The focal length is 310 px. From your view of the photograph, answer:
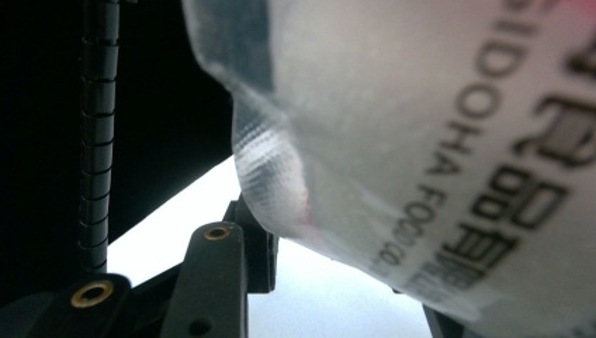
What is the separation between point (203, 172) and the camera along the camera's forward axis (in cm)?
44.2

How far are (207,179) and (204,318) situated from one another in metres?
0.383

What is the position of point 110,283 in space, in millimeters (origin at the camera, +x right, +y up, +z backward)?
(-40, -24, -64)

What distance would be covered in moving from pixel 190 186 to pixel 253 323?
0.233m

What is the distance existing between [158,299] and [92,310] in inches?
0.60

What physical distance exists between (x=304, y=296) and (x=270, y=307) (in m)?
0.031

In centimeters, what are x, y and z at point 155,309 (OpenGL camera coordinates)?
(-3.2, -3.2, -6.9)

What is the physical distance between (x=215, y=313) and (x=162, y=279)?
23mm

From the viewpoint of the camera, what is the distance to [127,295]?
0.063m

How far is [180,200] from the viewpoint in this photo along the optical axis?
0.411 m

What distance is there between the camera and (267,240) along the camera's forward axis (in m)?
0.087

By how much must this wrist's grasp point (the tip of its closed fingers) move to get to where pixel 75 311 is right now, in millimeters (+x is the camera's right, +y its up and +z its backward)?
(-51, -19, 55)

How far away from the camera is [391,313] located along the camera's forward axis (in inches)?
8.62

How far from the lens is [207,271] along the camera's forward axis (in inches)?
2.66

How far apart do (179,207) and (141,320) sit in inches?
13.96

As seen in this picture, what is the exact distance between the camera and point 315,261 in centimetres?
27.2

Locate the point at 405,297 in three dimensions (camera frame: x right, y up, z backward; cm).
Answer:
(8.0, -9.4, -22.3)

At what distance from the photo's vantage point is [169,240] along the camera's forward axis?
0.361 metres

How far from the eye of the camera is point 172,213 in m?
0.396
